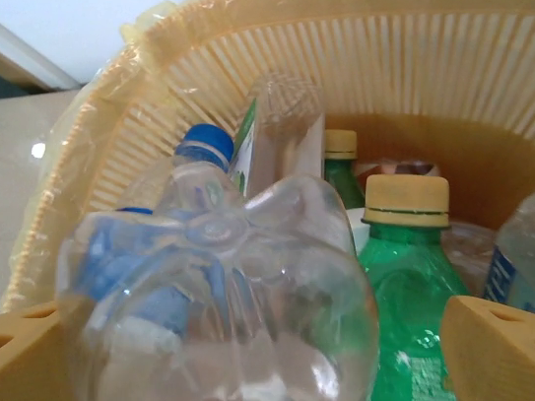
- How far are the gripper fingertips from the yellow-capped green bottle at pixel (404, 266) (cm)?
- 6.7 centimetres
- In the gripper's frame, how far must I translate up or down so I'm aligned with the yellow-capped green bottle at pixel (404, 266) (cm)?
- down 2.0 centimetres
